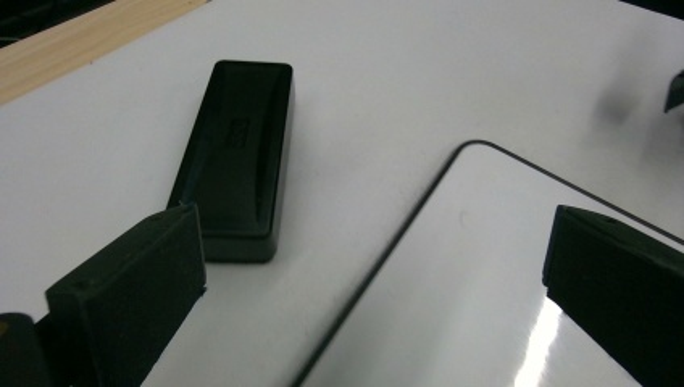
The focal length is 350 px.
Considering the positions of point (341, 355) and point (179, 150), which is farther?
point (179, 150)

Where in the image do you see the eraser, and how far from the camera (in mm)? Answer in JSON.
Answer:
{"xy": [234, 152], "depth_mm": 176}

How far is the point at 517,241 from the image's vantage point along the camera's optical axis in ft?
0.623

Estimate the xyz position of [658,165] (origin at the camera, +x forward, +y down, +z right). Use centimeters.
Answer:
(23.7, -2.0, 21.6)

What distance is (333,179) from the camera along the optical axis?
0.208 m

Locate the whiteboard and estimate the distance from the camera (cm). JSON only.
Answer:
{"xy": [499, 266], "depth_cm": 18.0}

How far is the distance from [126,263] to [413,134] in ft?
0.657

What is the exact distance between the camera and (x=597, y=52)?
30.7cm

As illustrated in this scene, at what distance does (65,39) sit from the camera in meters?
0.283

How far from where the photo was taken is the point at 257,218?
6.21 inches

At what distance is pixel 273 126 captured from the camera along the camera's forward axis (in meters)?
0.188

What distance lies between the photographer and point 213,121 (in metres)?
0.187

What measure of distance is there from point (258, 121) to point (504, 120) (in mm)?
172

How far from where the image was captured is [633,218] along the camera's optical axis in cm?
20.7

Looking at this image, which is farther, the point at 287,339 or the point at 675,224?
the point at 675,224

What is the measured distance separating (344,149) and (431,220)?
7.0 cm

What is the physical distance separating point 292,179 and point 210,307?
0.268 feet

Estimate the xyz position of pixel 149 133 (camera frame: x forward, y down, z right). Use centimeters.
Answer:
(21.7, -3.8, -12.0)

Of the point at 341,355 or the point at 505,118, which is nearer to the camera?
the point at 341,355
